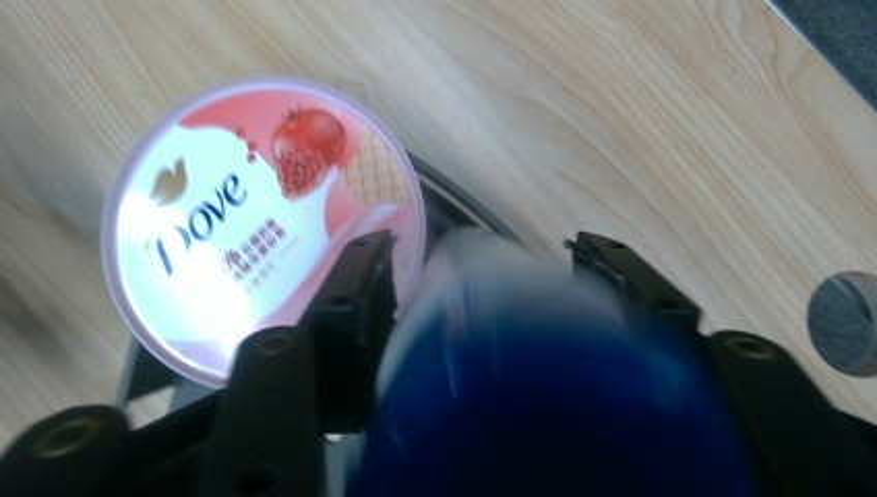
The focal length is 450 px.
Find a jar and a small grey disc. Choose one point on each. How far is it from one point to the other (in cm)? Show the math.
Jar: pixel (257, 222), depth ≈ 13.4 cm
Small grey disc: pixel (842, 319), depth ≈ 21.8 cm
Gap across the image ≈ 25.6 cm
Depth gap = 21.8 - 13.4 = 8.4 cm
Straight-line distance = √(gap across the image² + depth gap²) = √(25.6² + 8.4²) = 26.9 cm
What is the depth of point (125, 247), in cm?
13.2
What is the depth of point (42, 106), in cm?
20.8
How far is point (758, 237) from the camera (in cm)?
21.6
